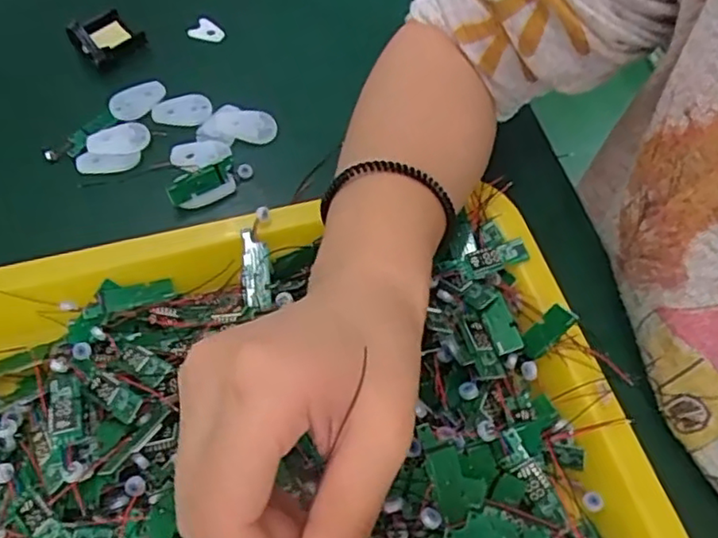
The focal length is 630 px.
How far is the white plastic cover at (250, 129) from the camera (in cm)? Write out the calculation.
Endpoints: (216, 123), (278, 129)
Physical size ≈ 3.7 cm
Size in pixels = √((278 − 216)² + (129 − 123)²) = 62 px
Depth = focal length × physical size / size in pixels = 630 × 3.7 / 62 = 37.6 cm
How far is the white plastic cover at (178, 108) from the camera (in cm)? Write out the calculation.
Endpoints: (151, 118), (212, 105)
Physical size ≈ 3.8 cm
Size in pixels = √((212 − 151)² + (118 − 105)²) = 62 px
Depth = focal length × physical size / size in pixels = 630 × 3.8 / 62 = 38.6 cm
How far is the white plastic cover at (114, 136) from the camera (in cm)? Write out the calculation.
Endpoints: (85, 147), (150, 133)
Physical size ≈ 3.9 cm
Size in pixels = √((150 − 85)² + (147 − 133)²) = 66 px
Depth = focal length × physical size / size in pixels = 630 × 3.9 / 66 = 37.2 cm
